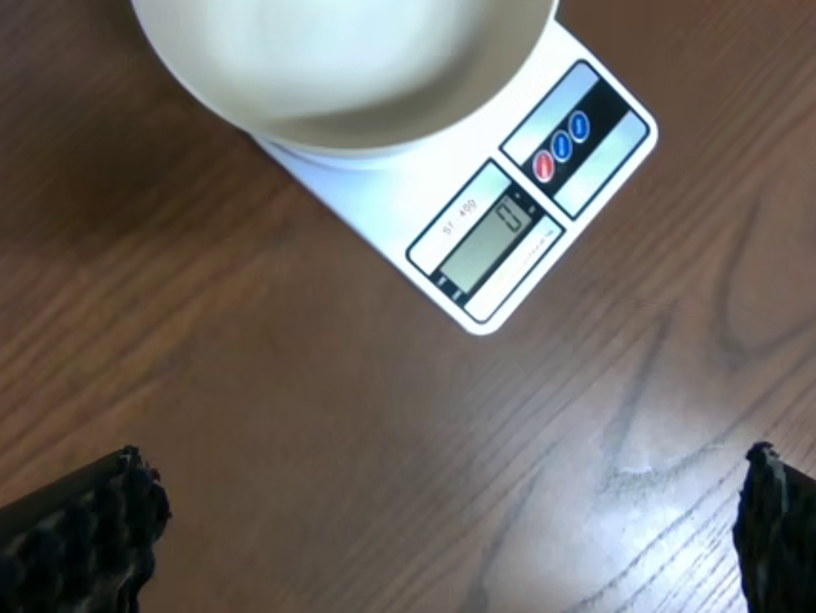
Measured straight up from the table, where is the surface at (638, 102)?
Its height is 0.0 inches.

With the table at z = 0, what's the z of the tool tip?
I'd estimate 9.2 inches.

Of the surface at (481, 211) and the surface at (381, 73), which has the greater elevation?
The surface at (381, 73) is higher.

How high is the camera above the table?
The camera is at 13.0 inches.

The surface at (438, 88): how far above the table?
It's 1.7 inches up.

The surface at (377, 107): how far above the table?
Its height is 1.7 inches.

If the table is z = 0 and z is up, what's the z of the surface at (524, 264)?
Its height is 0.6 inches.

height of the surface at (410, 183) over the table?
Its height is 0.9 inches.

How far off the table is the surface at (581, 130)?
It's 0.7 inches up.

